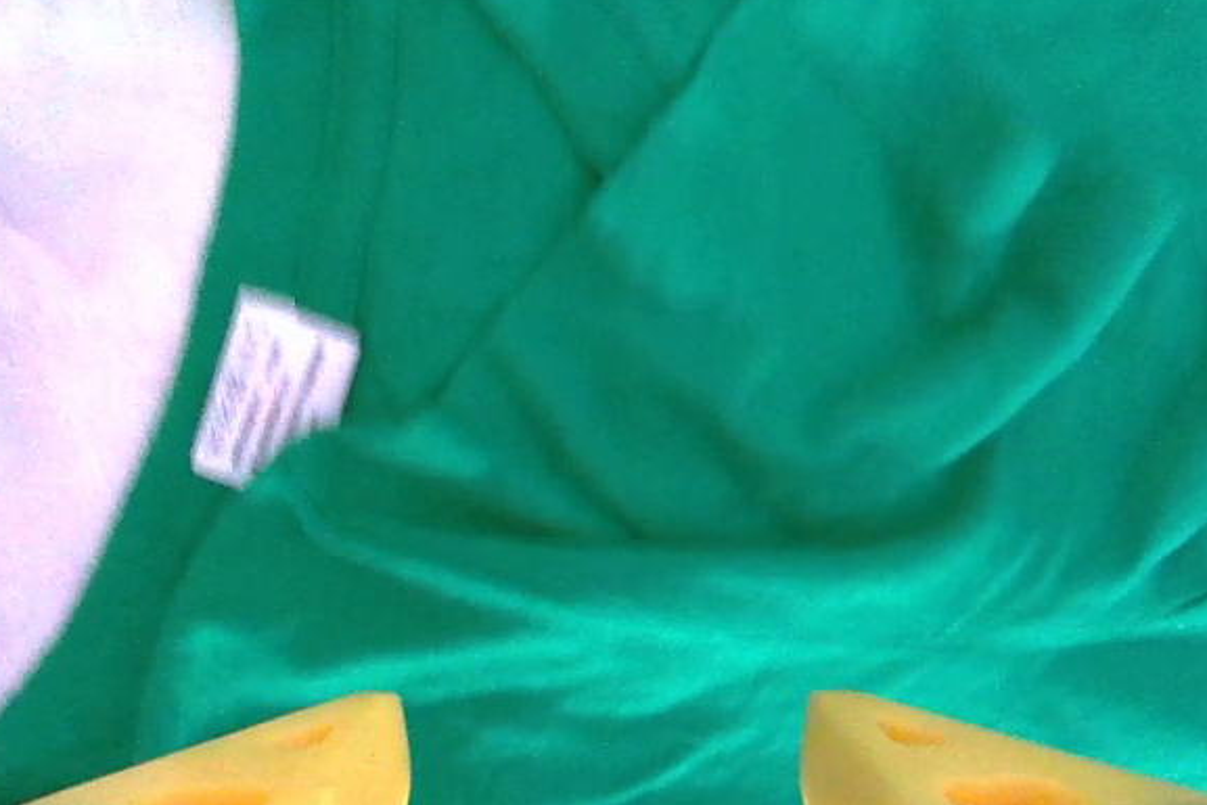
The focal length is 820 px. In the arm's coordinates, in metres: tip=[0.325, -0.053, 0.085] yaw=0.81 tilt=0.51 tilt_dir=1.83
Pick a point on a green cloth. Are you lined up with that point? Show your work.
Green cloth: at (802, 277)
Going straight down, the gripper lands at: (509, 610)
Error right in the image: about 0.059 m
Error up in the image: about 0.063 m
Image right, in the arm's axes = (cos(yaw), sin(yaw)) = (cos(0.81), sin(0.81)) = (0.689, 0.724)
Image up, in the arm's axes = (-sin(yaw), cos(yaw)) = (-0.724, 0.689)
Move = error right * image right + error up * image up = 0.059 * (0.689, 0.724) + 0.063 * (-0.724, 0.689) = (-0.005, 0.086) m
New position = tip + move = (0.325, -0.053) + (-0.005, 0.086) = (0.320, 0.033) m
Length of the move = sqrt((-0.005)^2 + 0.086^2) = 0.086 m
Lined up (within 0.02 m)? 0.086 >= 0.02, so no
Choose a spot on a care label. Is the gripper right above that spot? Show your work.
Care label: at (289, 360)
Going straight down, the gripper lands at: (509, 610)
Error right in the image: about -0.038 m
Error up in the image: about 0.045 m
Image right, in the arm's axes = (cos(yaw), sin(yaw)) = (cos(0.81), sin(0.81)) = (0.689, 0.724)
Image up, in the arm's axes = (-sin(yaw), cos(yaw)) = (-0.724, 0.689)
Move = error right * image right + error up * image up = -0.038 * (0.689, 0.724) + 0.045 * (-0.724, 0.689) = (-0.059, 0.003) m
New position = tip + move = (0.325, -0.053) + (-0.059, 0.003) = (0.266, -0.050) m
Length of the move = sqrt((-0.059)^2 + 0.003^2) = 0.059 m
Lined up (within 0.02 m)? 0.059 >= 0.02, so no
